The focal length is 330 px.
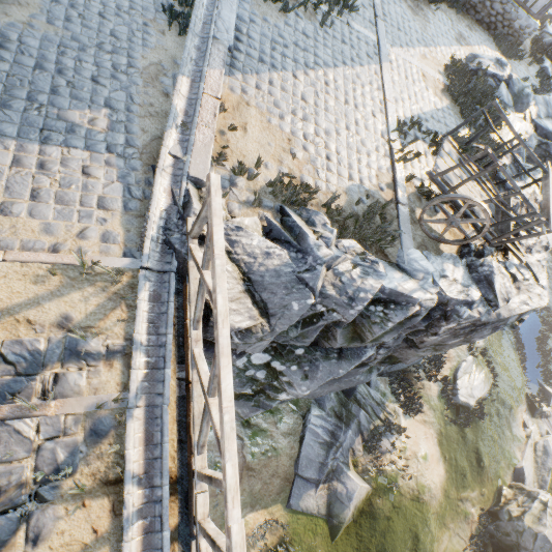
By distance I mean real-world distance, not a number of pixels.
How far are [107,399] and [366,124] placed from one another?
6.92 meters

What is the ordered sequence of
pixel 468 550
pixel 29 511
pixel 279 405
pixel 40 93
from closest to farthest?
pixel 29 511
pixel 40 93
pixel 279 405
pixel 468 550

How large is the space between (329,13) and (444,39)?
508 cm

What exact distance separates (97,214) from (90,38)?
12.6 feet

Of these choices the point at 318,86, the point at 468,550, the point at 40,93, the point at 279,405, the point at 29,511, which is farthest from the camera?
the point at 468,550

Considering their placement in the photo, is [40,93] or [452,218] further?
[452,218]

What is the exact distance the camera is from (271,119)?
5.91 meters

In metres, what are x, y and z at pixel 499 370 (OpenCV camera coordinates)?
(12.98, 5.48, 19.43)

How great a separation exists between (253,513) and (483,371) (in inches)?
571

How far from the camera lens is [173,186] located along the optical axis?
455cm

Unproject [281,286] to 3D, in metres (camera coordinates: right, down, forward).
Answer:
(0.07, 0.15, 4.67)

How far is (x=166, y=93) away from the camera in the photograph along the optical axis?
19.0ft

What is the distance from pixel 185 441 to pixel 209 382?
102cm

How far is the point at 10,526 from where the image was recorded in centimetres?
276

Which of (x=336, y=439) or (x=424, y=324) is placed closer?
(x=424, y=324)

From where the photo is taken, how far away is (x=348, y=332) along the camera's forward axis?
6.15 meters

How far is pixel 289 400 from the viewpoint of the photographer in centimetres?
1076

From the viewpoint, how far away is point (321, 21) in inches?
298

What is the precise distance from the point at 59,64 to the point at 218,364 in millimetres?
5435

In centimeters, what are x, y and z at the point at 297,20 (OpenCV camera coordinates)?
(48, -566, 732)

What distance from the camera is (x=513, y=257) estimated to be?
288 inches

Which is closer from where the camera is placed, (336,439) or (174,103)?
(174,103)

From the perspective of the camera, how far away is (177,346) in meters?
3.82
